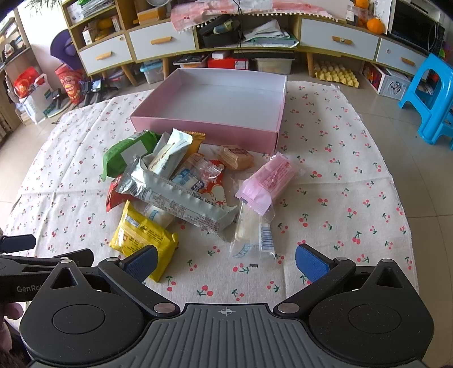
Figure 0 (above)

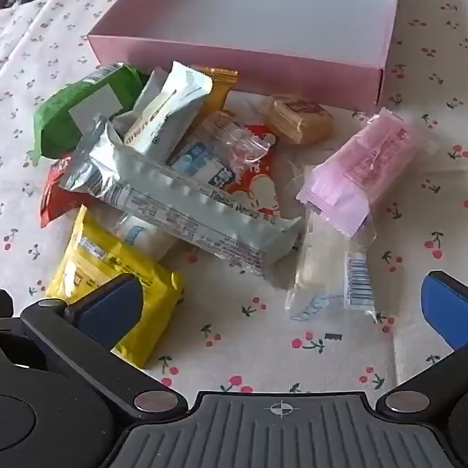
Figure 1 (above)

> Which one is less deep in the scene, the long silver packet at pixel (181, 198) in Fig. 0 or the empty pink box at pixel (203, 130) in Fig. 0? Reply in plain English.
It's the long silver packet.
